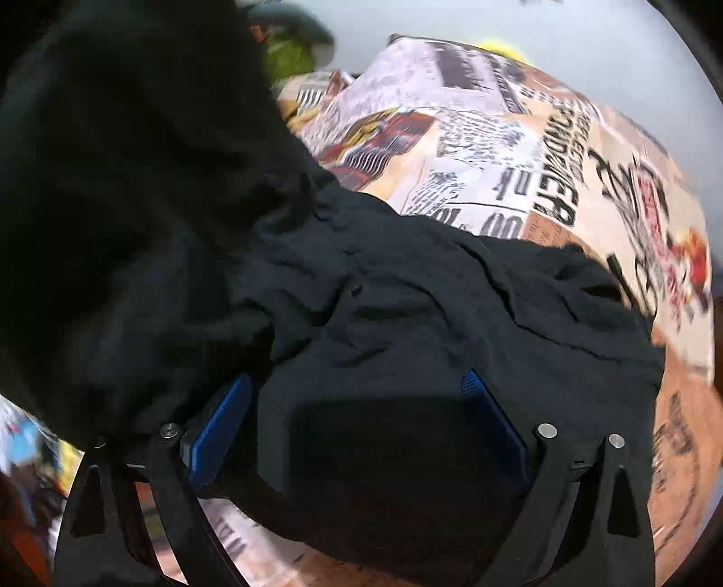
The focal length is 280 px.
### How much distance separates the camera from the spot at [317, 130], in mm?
The depth is 364 mm.

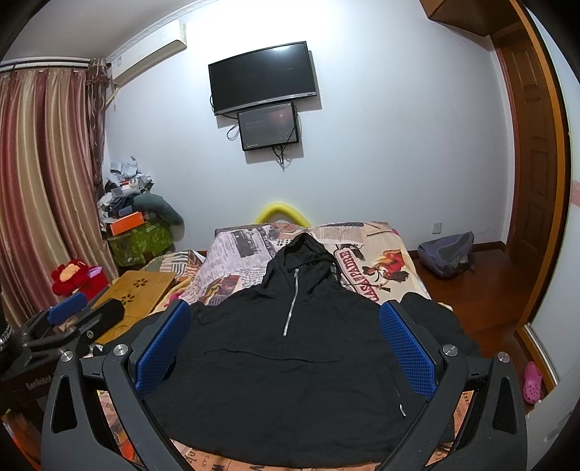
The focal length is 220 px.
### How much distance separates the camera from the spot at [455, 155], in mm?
The depth is 1219 mm.

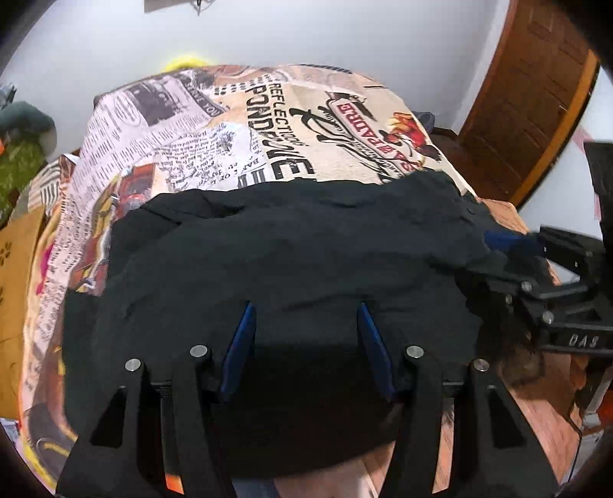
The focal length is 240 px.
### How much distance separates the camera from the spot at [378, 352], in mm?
The depth is 80 mm.

